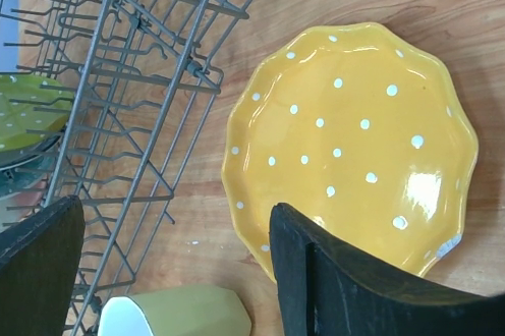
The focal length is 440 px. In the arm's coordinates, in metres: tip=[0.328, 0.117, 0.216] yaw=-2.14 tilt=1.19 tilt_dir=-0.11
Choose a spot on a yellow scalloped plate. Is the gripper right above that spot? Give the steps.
Yellow scalloped plate: pixel (353, 142)
Going straight down, the gripper lands at: (412, 203)
Error right in the image ≈ -0.037 m
Error up in the image ≈ 0.041 m
Image right, in the arm's axes = (cos(yaw), sin(yaw)) = (cos(-2.14), sin(-2.14)) = (-0.539, -0.842)
Image up, in the arm's axes = (-sin(yaw), cos(yaw)) = (0.842, -0.539)
Move = error right × image right + error up × image up = -0.037 × (-0.539, -0.842) + 0.041 × (0.842, -0.539) = (0.054, 0.009) m
New position = tip + move = (0.328, 0.117) + (0.054, 0.009) = (0.382, 0.126) m
Length of the move = √(0.054² + 0.009²) = 0.055 m
Lined up (within 0.02 m)? 0.055 ≥ 0.02, so no
